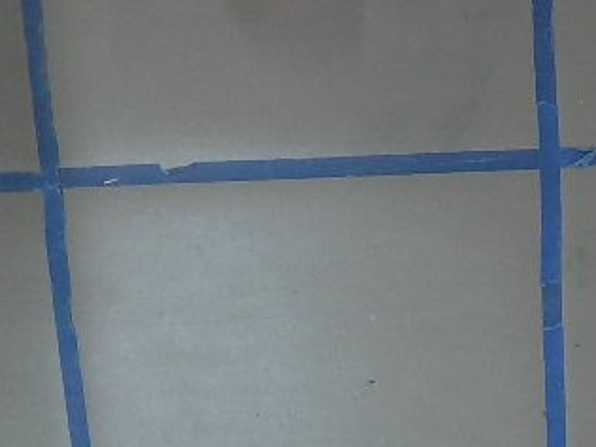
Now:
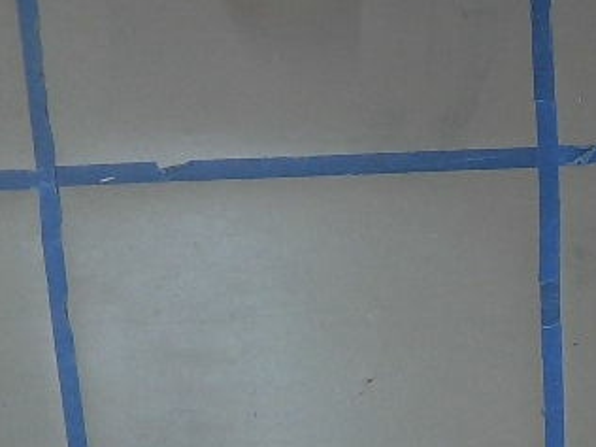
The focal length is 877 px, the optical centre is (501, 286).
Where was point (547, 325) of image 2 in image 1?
[549, 326]
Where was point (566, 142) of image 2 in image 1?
[568, 144]
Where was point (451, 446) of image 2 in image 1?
out of view
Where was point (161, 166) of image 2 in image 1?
[164, 168]
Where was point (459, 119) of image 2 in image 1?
[461, 121]
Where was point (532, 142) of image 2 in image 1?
[534, 144]
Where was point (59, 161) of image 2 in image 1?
[63, 163]
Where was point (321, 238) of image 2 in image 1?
[323, 240]
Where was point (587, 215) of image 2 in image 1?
[589, 217]
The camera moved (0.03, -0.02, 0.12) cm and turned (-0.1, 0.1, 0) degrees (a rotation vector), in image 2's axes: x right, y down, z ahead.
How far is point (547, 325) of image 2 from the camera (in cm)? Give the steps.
In image 1: (549, 326)
Lens distortion: small
Corrected for the turn = (549, 326) rotated by (0.1, -0.1, 0) degrees = (547, 324)
Disparity in y = 324 - 325 = -1 px, too small to triangulate
Depth ≈ 44.1 cm
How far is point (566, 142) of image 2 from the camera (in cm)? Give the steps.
In image 1: (568, 144)
Lens distortion: small
Corrected for the turn = (568, 144) rotated by (0.1, -0.1, 0) degrees = (566, 142)
Disparity in x = 566 - 566 = 0 px, too small to triangulate
Depth ≈ 42.5 cm
